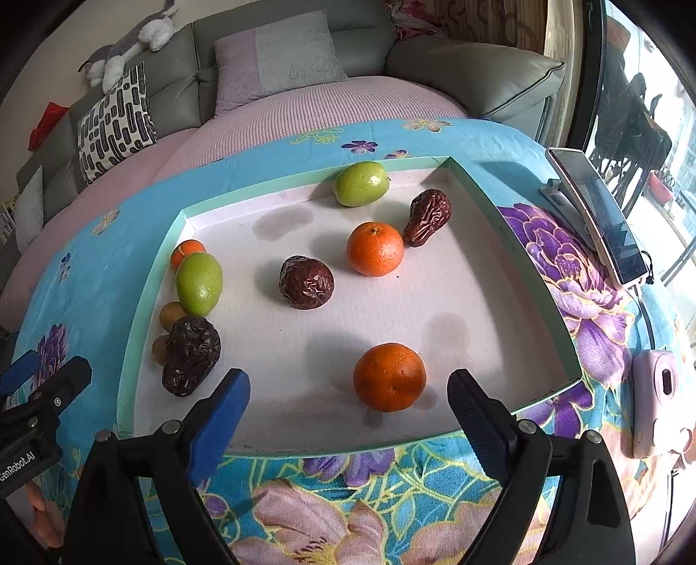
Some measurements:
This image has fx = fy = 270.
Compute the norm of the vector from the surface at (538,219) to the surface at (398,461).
The 3D distance between the surface at (538,219) and the surface at (398,461) comes to 23.9 cm.
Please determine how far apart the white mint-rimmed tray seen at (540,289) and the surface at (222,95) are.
The distance from the white mint-rimmed tray seen at (540,289) to the surface at (222,95) is 88.5 cm.
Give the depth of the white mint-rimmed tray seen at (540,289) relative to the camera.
The picture puts the white mint-rimmed tray seen at (540,289) at a depth of 14.0 cm.
